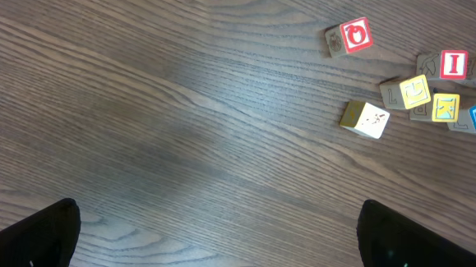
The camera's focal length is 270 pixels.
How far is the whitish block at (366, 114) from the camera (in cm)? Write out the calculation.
Real span ≈ 3.3 cm
Edges: (358, 134), (371, 104)
Span in the image = sqrt((371 - 358)^2 + (134 - 104)^2) = 33 px
Depth = focal length * real span / span in the image = 270 * 3.3 / 33 = 27.0 cm
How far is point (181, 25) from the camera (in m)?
0.277
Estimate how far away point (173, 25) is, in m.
0.276
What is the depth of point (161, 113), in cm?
28.2
